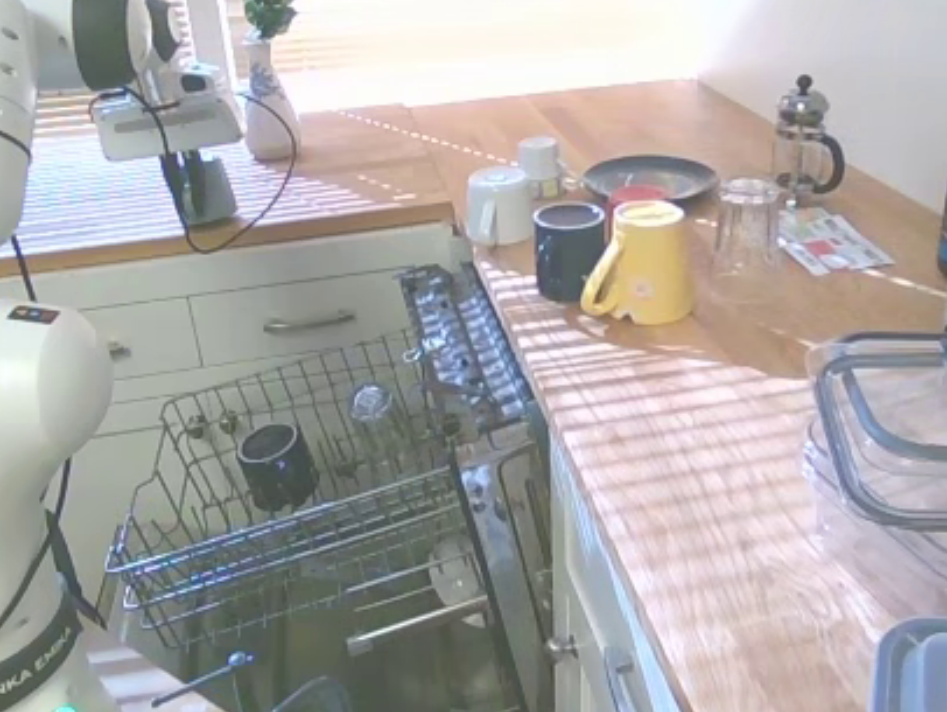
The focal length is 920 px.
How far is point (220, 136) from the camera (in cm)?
126.4
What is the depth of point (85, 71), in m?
0.743
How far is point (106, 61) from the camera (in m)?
0.741
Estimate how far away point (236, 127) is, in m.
1.260
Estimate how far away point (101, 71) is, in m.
0.746
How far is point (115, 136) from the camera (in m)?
1.266
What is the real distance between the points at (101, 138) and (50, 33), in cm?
57.9
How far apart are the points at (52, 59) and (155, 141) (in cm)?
54.8
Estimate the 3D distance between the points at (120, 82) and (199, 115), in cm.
49.5
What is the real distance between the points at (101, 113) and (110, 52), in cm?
56.3
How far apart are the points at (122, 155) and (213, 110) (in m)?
0.148
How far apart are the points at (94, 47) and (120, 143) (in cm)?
57.4
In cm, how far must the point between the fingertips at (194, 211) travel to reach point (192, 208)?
0.6
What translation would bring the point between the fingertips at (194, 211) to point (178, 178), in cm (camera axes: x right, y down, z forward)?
-1.3, -4.5, -3.0
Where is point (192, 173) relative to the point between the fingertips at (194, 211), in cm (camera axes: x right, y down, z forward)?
0.7, -5.2, -3.3
